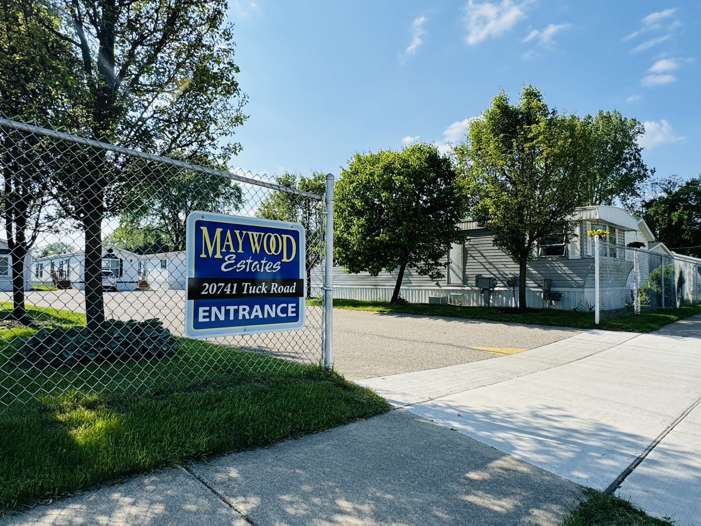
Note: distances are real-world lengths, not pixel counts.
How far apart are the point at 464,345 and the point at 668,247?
161 ft

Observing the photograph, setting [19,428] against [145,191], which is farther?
[145,191]

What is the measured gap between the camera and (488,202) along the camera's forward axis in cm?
1433

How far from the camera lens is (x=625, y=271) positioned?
14.4 metres

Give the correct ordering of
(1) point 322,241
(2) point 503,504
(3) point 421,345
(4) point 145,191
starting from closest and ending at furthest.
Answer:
(2) point 503,504, (4) point 145,191, (1) point 322,241, (3) point 421,345

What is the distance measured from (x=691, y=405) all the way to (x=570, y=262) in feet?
39.3

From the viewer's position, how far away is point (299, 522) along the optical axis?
82.7 inches

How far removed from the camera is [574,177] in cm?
1340

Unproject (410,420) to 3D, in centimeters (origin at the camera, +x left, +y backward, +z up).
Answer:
(-51, -365, -135)

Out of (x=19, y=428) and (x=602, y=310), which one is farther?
(x=602, y=310)

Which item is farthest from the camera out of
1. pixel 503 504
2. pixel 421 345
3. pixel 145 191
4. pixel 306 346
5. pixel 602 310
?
pixel 602 310

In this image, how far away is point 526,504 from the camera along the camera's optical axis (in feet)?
7.79

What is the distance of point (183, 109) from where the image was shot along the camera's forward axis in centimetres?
630

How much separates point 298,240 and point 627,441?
3.27 meters

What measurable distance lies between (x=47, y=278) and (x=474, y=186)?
1376cm

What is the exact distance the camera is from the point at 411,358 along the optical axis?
662 centimetres

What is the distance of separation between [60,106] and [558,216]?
44.7ft

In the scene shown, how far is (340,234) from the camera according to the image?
56.3ft

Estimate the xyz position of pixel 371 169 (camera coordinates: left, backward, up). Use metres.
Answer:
(-0.82, -16.88, 3.69)

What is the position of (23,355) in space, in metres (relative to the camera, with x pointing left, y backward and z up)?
(3.32, -4.32, -0.94)

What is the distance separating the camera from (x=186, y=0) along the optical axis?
236 inches

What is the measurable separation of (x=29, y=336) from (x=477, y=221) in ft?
45.6

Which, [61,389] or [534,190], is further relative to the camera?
[534,190]
